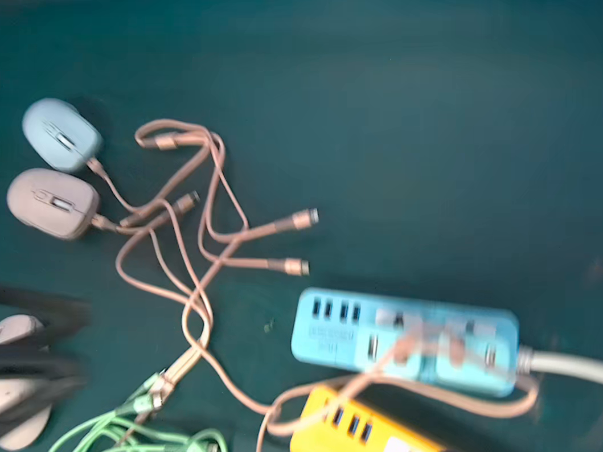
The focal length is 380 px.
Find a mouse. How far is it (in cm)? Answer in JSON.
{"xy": [60, 132], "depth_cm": 42.4}
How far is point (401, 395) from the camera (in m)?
0.296
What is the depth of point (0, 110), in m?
0.504
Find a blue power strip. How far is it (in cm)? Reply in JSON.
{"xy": [348, 326], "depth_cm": 29.3}
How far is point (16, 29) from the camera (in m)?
0.553
